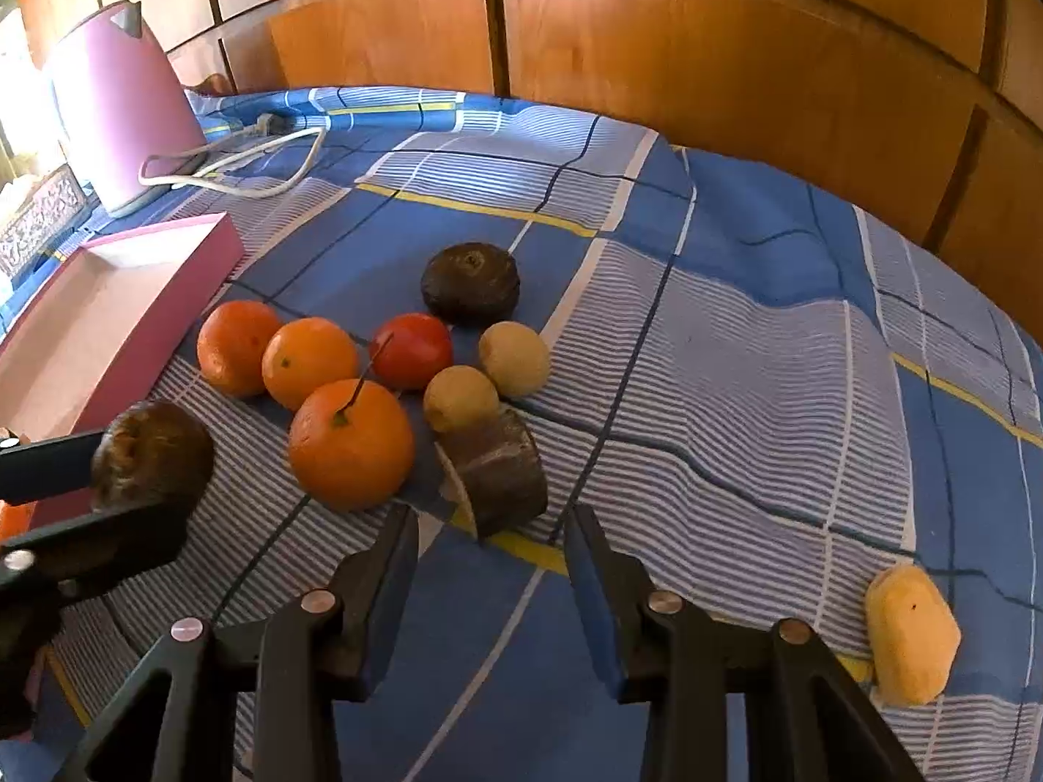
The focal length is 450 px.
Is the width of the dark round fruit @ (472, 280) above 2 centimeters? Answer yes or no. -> Yes
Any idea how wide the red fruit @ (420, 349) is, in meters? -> 0.029 meters
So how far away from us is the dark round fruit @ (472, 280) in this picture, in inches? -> 7.0 inches
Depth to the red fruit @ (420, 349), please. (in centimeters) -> 15.8 centimeters
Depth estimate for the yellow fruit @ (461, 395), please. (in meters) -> 0.144 meters
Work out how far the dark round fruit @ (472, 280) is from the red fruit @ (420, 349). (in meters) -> 0.041 meters
